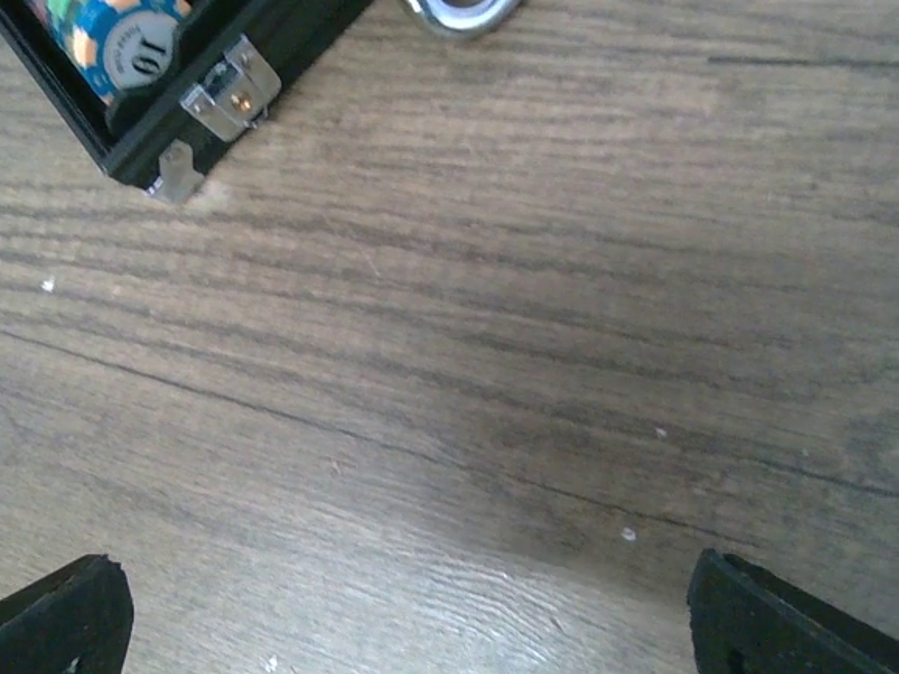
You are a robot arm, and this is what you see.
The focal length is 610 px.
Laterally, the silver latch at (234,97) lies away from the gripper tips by 5.2 cm to the left.
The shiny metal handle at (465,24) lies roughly 15.8 cm from the fingertips.
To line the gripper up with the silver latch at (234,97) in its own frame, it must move 7.0 cm up.
